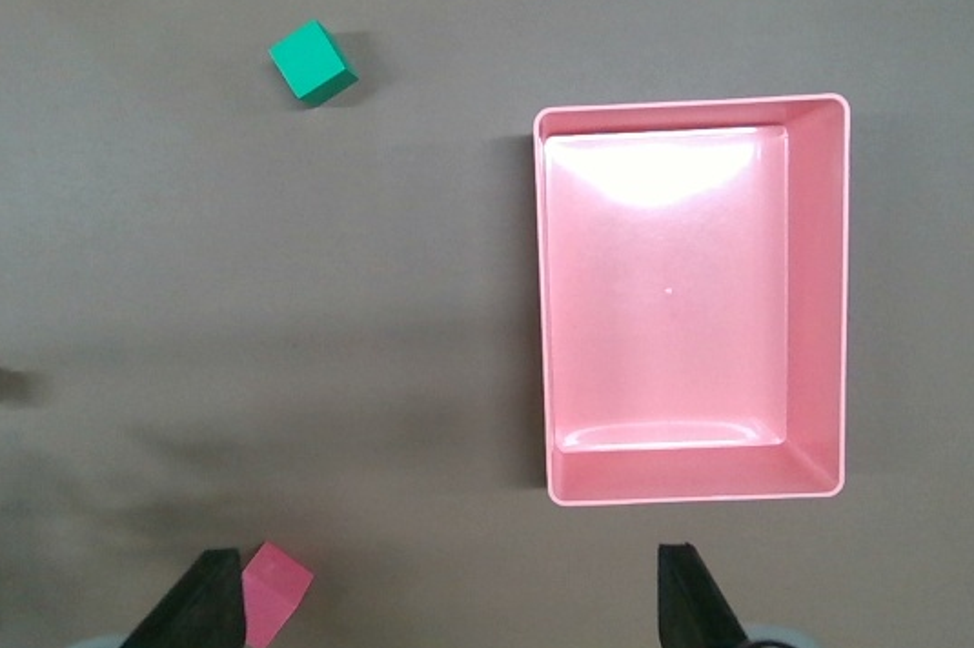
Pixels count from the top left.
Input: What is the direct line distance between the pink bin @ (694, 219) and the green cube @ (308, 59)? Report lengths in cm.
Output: That's roughly 36.6 cm.
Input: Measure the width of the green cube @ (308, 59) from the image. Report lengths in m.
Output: Close to 0.051 m.
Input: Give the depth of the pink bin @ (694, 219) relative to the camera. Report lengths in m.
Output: Around 0.644 m.
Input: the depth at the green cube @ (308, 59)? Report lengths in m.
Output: 0.588 m, roughly.
